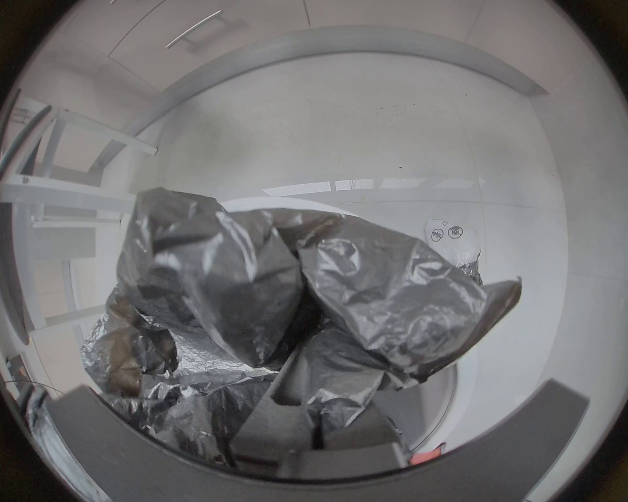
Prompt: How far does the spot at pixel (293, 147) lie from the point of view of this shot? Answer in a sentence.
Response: From the viewpoint of this photo, the spot at pixel (293, 147) is 31.8 centimetres away.

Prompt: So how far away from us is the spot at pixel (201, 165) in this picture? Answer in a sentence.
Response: The spot at pixel (201, 165) appears at a camera distance of 35.9 centimetres.

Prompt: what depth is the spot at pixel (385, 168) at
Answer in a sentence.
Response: The camera's distance to the spot at pixel (385, 168) comes out to 29.1 centimetres.

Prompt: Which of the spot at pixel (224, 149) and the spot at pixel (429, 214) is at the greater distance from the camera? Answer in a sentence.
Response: Of the spot at pixel (224, 149) and the spot at pixel (429, 214), the one sitting further away is the spot at pixel (224, 149).

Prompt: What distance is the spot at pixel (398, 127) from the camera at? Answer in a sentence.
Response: Measured from the camera, the spot at pixel (398, 127) is 28.2 centimetres away.

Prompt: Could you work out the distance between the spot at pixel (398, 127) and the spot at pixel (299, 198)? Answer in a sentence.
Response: The distance of the spot at pixel (398, 127) from the spot at pixel (299, 198) is about 25.8 centimetres.

